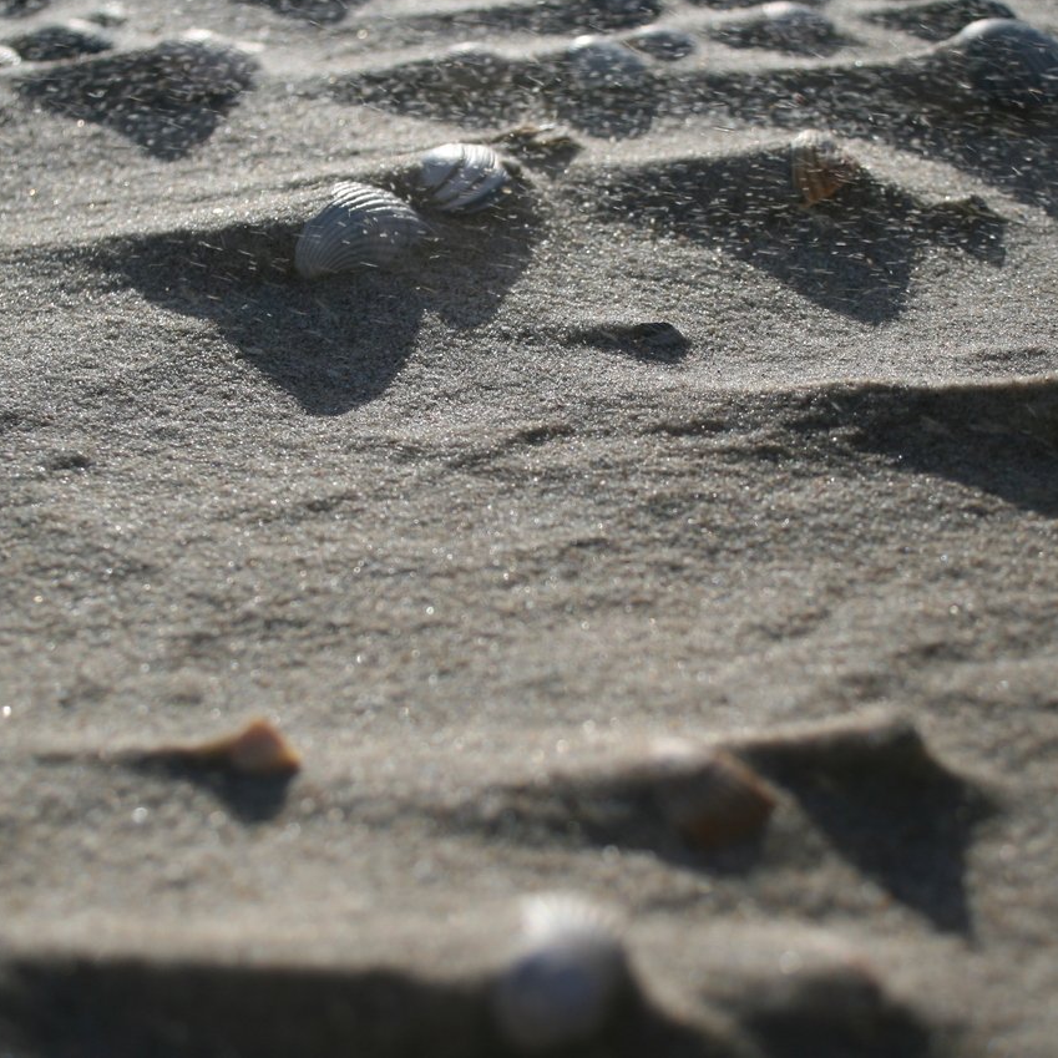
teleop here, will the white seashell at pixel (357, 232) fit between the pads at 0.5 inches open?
No.

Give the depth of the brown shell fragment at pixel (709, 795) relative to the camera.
11.5 inches.

